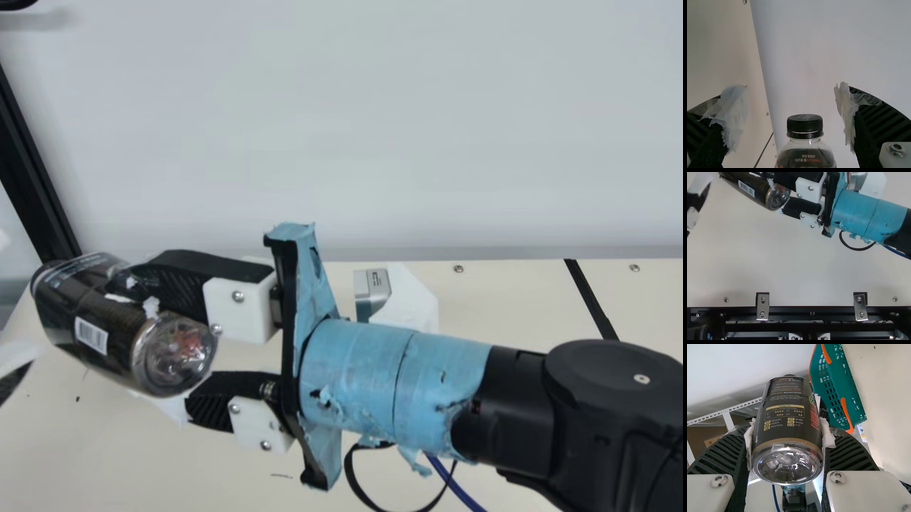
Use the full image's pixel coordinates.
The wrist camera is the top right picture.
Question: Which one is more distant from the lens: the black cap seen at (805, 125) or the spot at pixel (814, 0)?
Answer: the spot at pixel (814, 0)

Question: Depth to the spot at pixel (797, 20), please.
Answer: 44.9 cm

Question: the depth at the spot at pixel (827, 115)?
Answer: 63.1 cm

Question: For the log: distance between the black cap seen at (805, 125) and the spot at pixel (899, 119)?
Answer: 8.8 cm

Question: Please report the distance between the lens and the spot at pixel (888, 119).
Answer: 8.4 cm

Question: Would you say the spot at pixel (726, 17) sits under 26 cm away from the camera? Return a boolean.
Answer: false

